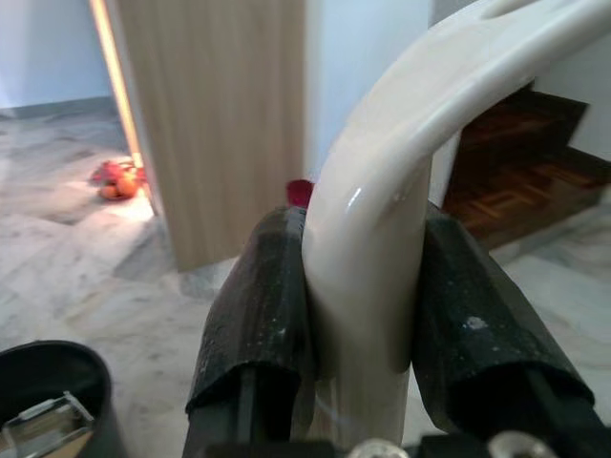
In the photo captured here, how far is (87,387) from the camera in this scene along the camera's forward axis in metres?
0.765

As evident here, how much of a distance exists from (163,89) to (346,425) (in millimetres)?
1020

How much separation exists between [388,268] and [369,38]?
2.878 feet

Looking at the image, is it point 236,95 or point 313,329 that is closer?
point 313,329

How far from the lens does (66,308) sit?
3.624 feet

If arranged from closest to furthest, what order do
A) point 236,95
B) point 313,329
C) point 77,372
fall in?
point 313,329, point 77,372, point 236,95

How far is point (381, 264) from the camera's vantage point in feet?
0.197

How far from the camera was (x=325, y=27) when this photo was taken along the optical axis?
95.6 centimetres

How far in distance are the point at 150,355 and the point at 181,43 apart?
77.7cm

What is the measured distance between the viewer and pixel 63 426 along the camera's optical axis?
2.356ft

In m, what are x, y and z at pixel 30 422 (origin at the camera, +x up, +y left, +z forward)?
(-0.374, 0.519, 0.727)

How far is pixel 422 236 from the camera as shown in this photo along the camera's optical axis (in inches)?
2.45

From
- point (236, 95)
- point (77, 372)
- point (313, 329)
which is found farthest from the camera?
point (236, 95)

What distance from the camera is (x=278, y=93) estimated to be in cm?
108.8

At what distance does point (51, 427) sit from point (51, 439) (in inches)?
1.16

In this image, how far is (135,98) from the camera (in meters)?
0.993

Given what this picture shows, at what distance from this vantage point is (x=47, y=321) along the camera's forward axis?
1.063 m

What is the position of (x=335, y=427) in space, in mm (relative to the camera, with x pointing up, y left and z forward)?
(-42, -6, 78)

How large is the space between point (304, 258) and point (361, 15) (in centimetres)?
90.1

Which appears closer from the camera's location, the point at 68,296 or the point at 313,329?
the point at 313,329

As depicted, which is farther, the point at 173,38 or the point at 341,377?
the point at 173,38

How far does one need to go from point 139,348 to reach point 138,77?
678 mm

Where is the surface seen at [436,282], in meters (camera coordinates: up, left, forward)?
(-0.009, -0.021, 0.061)
